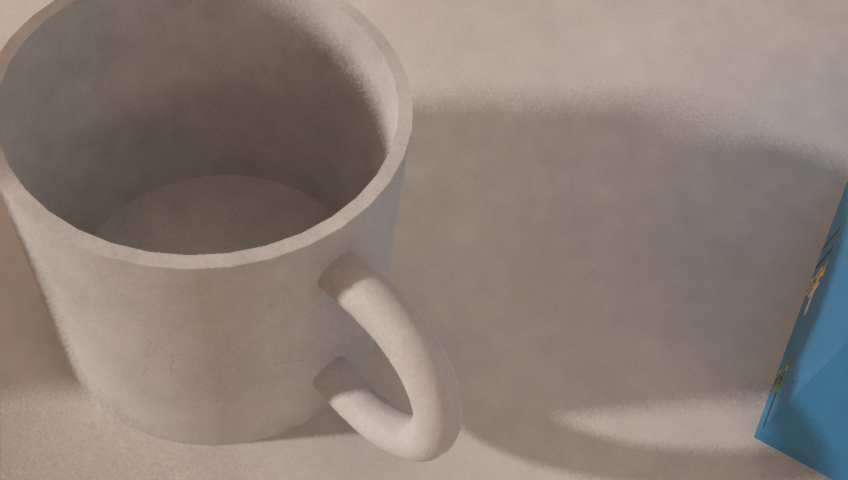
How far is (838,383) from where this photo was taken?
212mm

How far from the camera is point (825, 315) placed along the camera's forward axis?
0.235 meters

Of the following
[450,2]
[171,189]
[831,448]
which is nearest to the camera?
[831,448]

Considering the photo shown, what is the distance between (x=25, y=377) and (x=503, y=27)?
0.193m

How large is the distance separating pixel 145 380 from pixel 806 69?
256 mm

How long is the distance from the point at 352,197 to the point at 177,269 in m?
0.092

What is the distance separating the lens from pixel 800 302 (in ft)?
0.890

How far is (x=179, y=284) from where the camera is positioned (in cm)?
16.6

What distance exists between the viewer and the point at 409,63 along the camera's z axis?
0.310 m

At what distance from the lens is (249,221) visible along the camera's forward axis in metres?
0.259

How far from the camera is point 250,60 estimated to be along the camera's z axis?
0.232 m

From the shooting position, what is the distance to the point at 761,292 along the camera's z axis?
272 mm

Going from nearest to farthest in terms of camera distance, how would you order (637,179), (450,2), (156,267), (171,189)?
(156,267) → (171,189) → (637,179) → (450,2)

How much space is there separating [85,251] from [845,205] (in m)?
0.224

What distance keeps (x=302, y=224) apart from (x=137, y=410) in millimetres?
72

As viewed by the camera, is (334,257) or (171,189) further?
(171,189)

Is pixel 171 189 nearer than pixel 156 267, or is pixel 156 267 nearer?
pixel 156 267

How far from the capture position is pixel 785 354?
10.10 inches

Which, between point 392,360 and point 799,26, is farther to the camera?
point 799,26

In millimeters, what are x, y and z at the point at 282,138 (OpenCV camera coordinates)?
(-39, -28, 253)

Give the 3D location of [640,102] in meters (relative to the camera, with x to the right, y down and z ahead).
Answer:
(0.073, -0.046, 0.312)

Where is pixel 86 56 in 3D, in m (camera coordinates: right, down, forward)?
(-0.077, -0.042, 0.211)

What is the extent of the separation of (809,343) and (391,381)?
0.107 metres
